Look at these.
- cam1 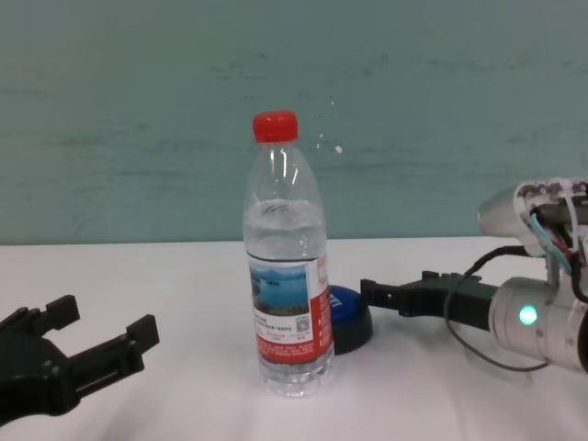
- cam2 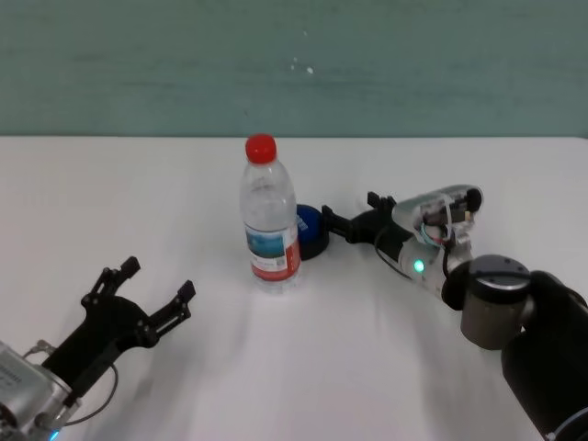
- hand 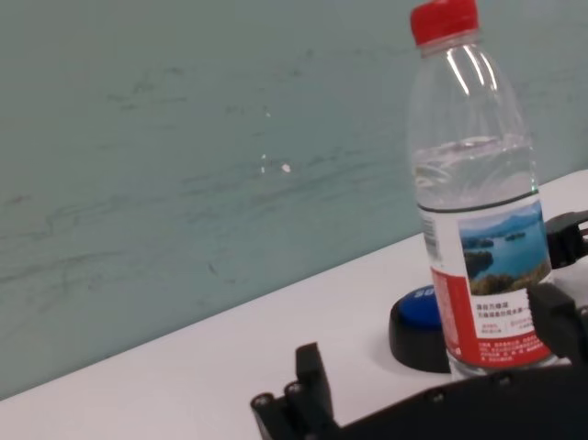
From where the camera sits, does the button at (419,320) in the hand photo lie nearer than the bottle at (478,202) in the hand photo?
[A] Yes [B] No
B

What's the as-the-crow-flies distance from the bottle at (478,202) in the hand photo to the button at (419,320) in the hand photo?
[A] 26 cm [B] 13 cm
B

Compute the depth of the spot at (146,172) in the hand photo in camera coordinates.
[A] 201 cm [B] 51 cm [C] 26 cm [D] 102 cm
B

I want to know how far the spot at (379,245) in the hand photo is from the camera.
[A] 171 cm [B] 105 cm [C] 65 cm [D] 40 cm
C

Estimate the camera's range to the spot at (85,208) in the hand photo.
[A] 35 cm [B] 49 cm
B

